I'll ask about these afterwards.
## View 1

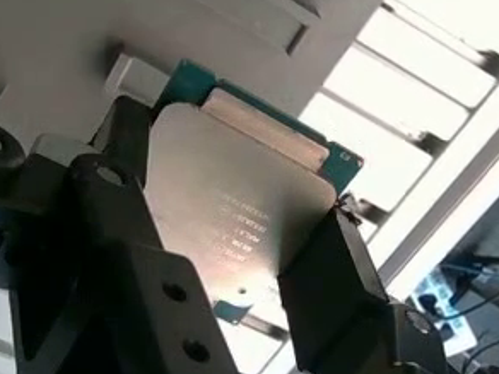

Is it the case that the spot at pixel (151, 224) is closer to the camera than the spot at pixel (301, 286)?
Yes.
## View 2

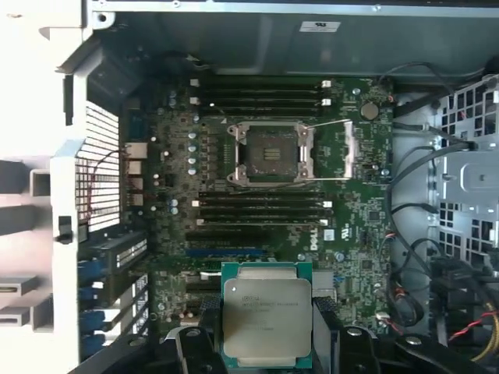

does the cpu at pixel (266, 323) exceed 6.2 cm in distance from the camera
Yes.
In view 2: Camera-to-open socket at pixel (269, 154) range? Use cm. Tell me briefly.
About 36.1 cm from the camera.
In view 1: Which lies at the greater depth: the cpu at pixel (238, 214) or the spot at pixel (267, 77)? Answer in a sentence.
That's the spot at pixel (267, 77).
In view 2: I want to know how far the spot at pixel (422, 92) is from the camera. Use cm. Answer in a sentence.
It's about 38.0 cm away.
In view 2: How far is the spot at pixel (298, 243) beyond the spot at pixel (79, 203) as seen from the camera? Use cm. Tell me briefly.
Looks like 14.4 cm.
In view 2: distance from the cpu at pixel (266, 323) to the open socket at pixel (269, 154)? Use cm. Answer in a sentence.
They're about 24.1 cm apart.
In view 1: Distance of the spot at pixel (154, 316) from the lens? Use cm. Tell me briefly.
Somewhere near 7.9 cm.
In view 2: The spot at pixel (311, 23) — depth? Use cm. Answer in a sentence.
It's roughly 24.4 cm from the lens.
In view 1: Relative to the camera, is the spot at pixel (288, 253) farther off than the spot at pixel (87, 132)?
No.
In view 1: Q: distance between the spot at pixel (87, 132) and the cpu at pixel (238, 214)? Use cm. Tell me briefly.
Straight line: 14.7 cm.
